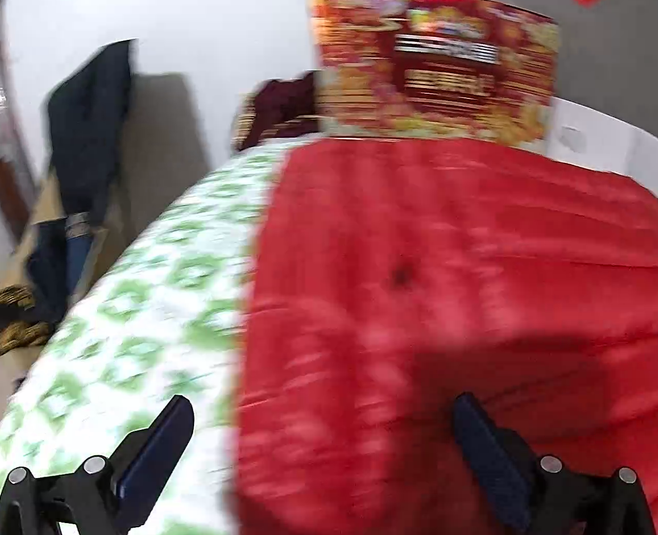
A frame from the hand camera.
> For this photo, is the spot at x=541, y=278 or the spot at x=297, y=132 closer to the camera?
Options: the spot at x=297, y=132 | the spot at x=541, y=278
the spot at x=541, y=278
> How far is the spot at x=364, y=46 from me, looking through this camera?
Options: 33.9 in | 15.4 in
15.4 in
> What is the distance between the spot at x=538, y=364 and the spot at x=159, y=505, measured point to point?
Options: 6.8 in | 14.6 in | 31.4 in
6.8 in
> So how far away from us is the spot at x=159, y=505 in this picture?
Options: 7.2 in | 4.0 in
4.0 in
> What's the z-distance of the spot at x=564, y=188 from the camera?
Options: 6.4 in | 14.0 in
6.4 in
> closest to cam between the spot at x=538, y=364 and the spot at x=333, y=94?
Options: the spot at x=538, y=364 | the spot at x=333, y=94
the spot at x=538, y=364
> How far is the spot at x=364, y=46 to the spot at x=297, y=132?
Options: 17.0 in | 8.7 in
8.7 in
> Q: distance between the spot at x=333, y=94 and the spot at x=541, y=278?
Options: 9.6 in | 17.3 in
17.3 in
